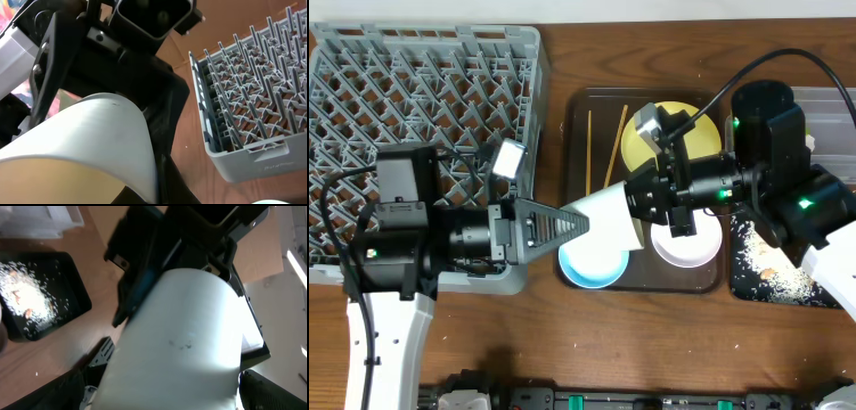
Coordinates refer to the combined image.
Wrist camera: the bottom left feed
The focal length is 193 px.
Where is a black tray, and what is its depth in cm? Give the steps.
Location: (34, 294)
Opposite edges: (14, 252), (57, 328)
Size in the image = √((57 - 14)² + (328 - 252)²) = 87 px
Actual size ≈ 20.2 cm
Distance from the camera = focal length × actual size / size in the image = 193 × 20.2 / 87 = 44.8 cm
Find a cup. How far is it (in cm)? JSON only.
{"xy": [175, 335], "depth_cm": 8.3}
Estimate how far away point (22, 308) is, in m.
0.42
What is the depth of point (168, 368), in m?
0.07
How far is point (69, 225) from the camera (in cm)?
55.4
